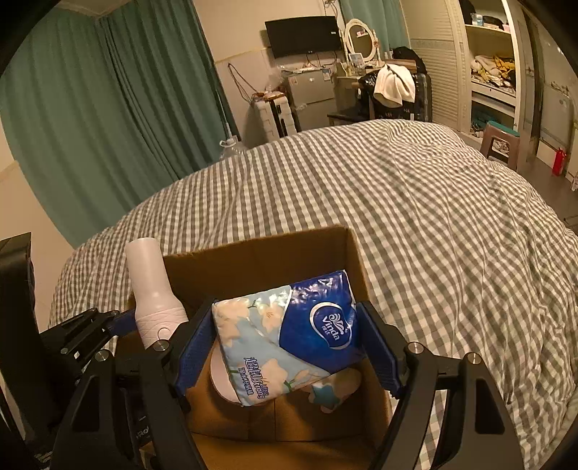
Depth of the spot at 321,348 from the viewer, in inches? 3.7 in
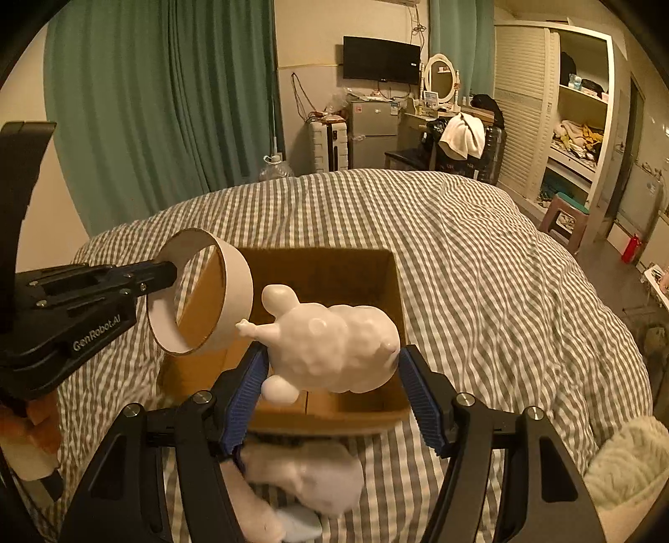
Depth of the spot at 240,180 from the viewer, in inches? 87.4 in
